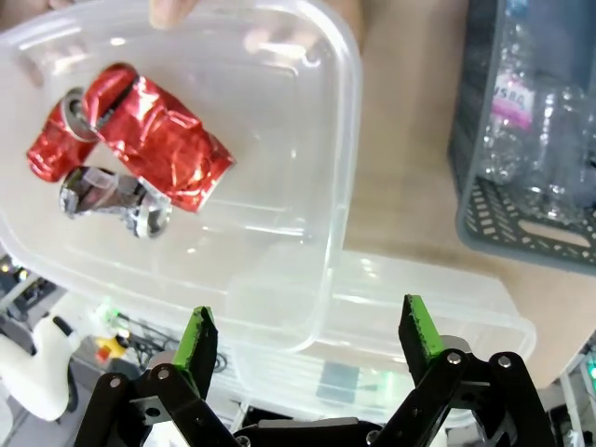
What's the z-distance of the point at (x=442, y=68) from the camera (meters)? 0.264 m
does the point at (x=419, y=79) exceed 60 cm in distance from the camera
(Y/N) N
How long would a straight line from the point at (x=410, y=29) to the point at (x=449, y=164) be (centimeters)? 13.6 cm
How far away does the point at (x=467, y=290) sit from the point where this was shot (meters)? 0.339 m
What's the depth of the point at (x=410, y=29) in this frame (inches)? 10.0 in
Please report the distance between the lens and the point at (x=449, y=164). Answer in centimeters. 30.7 cm
